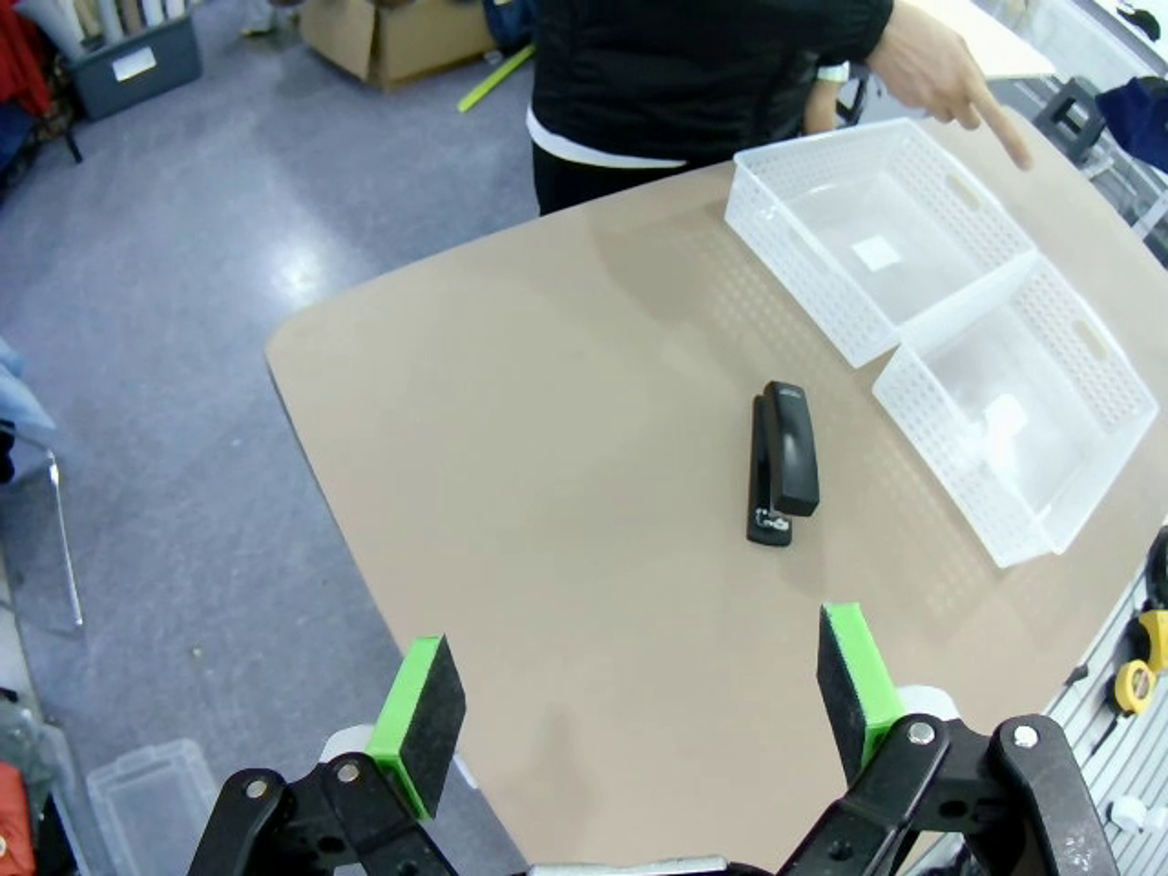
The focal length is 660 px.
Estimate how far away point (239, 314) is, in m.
1.52
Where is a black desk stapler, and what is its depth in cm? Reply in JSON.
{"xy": [785, 469], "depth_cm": 42.2}
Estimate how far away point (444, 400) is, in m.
0.47
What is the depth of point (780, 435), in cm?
44.3
